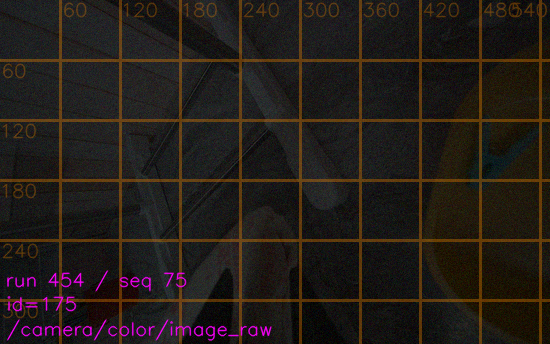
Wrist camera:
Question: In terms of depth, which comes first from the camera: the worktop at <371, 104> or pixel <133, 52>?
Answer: The worktop at <371, 104>.

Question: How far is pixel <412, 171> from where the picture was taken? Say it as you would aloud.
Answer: Nineteen centimetres.

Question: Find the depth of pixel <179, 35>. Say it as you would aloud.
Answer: Eighteen centimetres.

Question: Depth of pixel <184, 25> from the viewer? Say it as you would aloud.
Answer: Eighteen centimetres.

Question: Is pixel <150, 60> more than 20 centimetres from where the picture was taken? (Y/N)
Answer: Y.

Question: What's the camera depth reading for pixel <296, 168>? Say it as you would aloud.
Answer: Twenty-two centimetres.

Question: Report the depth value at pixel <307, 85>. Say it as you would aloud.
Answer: Twenty-five centimetres.

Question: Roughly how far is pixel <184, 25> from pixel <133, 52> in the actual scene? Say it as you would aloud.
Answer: Twenty-seven centimetres.

